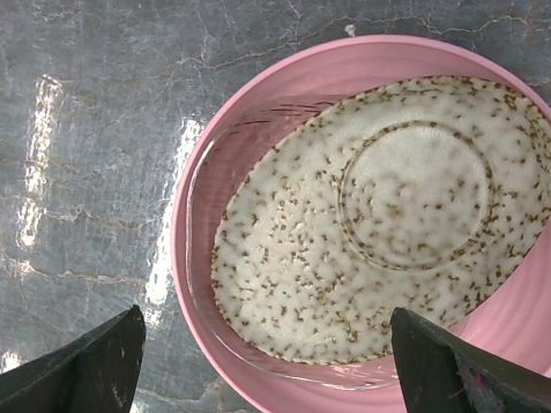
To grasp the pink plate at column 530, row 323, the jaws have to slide right.
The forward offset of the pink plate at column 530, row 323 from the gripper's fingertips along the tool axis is 3.6 cm.
